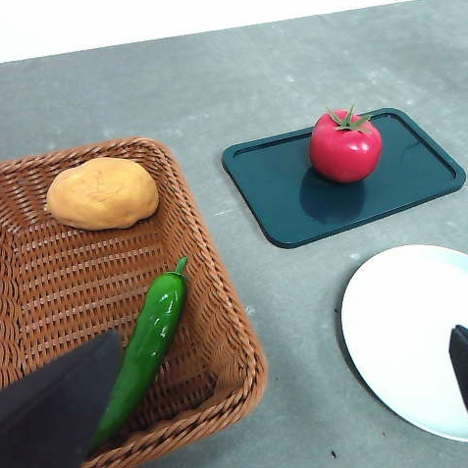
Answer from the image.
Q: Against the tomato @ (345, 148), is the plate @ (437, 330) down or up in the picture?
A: down
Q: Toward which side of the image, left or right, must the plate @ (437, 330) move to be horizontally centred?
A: left
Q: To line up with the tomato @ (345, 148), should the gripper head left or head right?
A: right
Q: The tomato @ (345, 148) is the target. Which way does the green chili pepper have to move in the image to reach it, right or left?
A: right
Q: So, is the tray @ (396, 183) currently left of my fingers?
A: no
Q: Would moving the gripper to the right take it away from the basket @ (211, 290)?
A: yes
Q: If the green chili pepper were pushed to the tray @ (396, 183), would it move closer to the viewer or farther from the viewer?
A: farther
